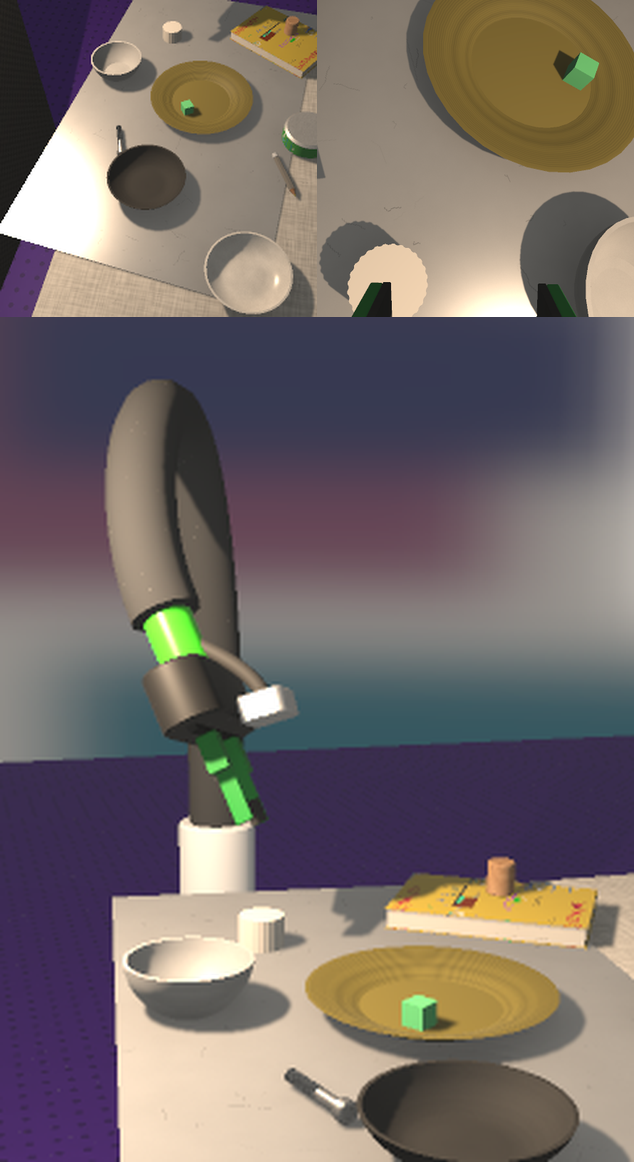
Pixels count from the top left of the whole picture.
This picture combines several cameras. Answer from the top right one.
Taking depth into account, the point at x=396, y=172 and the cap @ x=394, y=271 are 0.069 m apart.
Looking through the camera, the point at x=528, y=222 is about 0.216 m away.
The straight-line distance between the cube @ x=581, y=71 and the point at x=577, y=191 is 0.097 m.
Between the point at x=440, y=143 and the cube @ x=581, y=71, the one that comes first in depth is the point at x=440, y=143.
